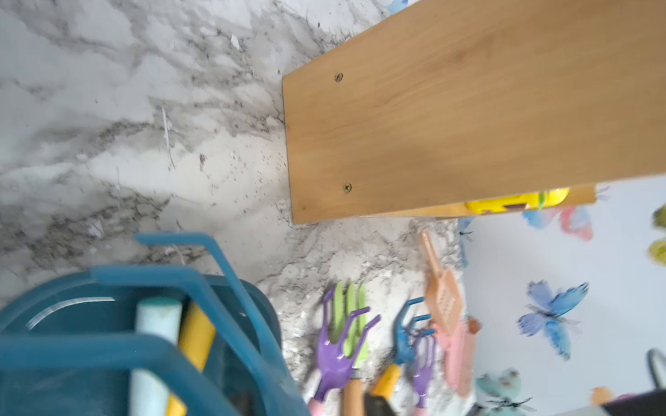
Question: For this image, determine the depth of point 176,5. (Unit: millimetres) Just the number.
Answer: 256

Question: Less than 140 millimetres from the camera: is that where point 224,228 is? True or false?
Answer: false

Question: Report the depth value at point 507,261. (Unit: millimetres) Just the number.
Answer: 661

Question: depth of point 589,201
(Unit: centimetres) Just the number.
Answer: 46.1

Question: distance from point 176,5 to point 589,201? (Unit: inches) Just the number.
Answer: 21.5

